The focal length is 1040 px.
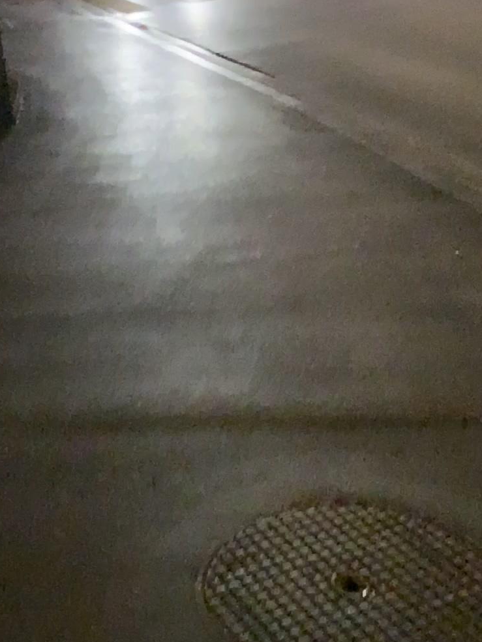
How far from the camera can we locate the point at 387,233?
192 inches

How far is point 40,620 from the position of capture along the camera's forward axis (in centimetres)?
228

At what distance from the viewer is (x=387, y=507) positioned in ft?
8.79

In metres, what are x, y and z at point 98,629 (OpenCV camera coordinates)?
(-0.31, 0.68, 2.24)

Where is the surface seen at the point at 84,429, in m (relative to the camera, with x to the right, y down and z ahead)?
(-0.48, 0.33, 3.12)

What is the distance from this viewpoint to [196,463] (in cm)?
291

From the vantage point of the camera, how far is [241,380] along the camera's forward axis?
135 inches

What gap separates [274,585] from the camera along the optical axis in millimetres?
2373

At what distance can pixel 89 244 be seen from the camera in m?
4.86

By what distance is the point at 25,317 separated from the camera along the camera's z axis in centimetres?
403

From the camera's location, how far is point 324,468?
2871 millimetres

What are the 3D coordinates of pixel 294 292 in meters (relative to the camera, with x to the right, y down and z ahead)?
(0.21, -0.11, 4.19)
